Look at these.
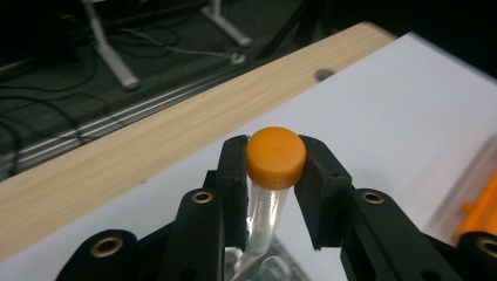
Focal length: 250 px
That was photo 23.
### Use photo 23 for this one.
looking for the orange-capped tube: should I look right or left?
Right.

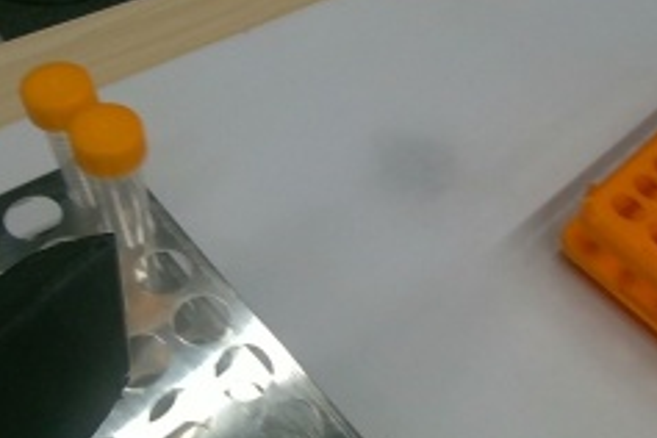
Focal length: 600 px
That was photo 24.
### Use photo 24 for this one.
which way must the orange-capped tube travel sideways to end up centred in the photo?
Right.

